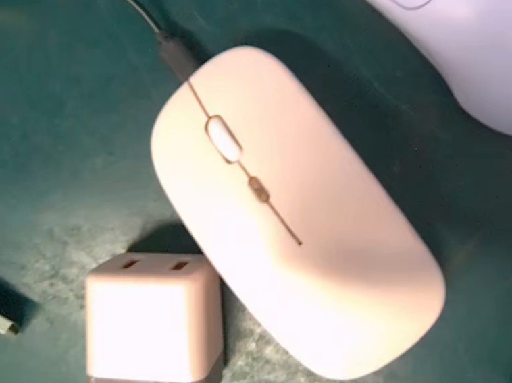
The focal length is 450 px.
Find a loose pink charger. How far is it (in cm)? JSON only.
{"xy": [154, 339], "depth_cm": 14.5}
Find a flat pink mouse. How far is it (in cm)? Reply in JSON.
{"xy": [298, 212], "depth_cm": 13.9}
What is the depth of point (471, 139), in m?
0.153
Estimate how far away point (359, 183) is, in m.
0.137
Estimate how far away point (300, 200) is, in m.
0.138
